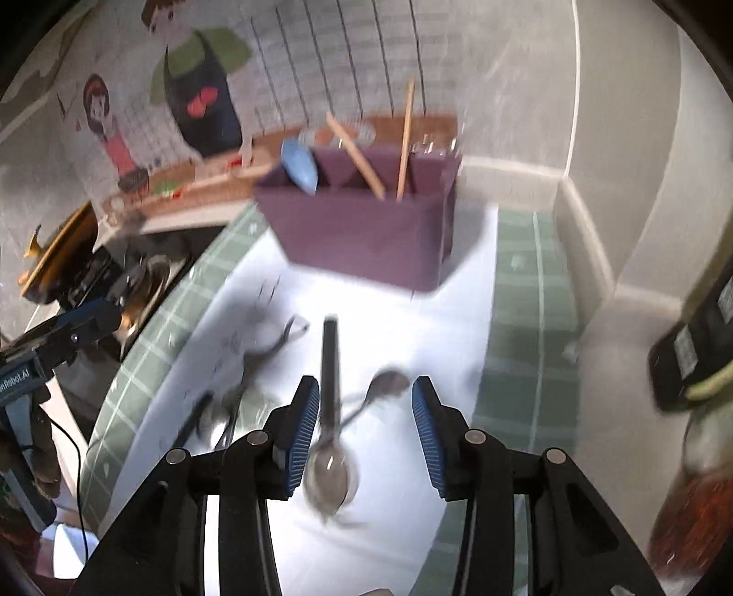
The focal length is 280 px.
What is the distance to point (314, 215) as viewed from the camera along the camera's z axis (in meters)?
0.228

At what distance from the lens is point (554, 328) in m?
0.204

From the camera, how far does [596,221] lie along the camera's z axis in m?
0.194

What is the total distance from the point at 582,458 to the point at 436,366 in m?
0.144

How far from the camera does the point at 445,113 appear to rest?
0.268m

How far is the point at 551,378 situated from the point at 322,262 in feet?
0.780

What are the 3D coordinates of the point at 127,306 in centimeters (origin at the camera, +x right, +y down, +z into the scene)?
(-34.7, -0.7, 30.3)

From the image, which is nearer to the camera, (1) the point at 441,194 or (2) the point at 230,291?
(1) the point at 441,194

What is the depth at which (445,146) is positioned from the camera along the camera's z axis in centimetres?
30.1

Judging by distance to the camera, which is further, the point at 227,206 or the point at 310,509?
the point at 227,206

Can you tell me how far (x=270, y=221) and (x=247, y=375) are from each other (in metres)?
0.153

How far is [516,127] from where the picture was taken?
24.7cm

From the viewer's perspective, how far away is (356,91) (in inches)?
10.80

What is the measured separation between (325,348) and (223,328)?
0.416 feet

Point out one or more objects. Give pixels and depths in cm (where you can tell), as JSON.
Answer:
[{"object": "dark bottle", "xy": [692, 349]}, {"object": "black-handled spoon", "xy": [331, 413], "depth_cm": 20.5}, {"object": "blue spatula", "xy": [300, 166], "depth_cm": 26.5}, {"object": "smaller spoon", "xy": [383, 388], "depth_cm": 21.2}, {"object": "white mat", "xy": [403, 514], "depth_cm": 15.1}, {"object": "purple utensil holder", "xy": [367, 234], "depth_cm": 22.3}]

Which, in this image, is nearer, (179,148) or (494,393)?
(494,393)

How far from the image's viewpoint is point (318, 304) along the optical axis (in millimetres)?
275

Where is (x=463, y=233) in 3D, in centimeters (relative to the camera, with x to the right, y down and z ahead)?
(11.2, -9.0, 30.1)
